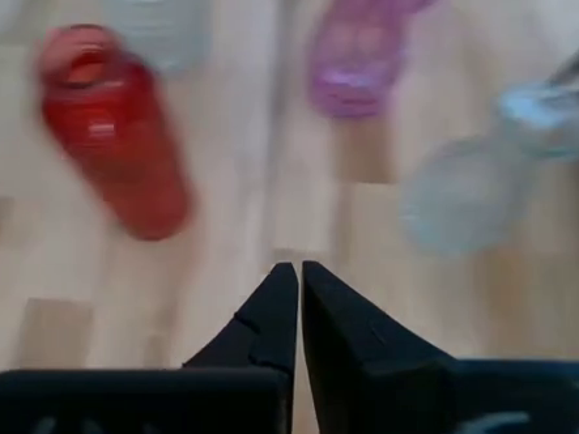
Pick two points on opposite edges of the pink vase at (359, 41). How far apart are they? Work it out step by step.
Physical size ≈ 6.1 cm
Edges: (314, 36), (406, 48)
Size in pixels = sqrt((406 - 314)^2 + (48 - 36)^2) = 93 px
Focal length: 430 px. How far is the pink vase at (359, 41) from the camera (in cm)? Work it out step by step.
Distance = focal length * physical size / size in pixels = 430 * 6.1 / 93 = 28.2 cm
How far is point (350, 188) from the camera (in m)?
0.280
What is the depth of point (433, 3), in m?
0.347
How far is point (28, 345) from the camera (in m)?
0.238
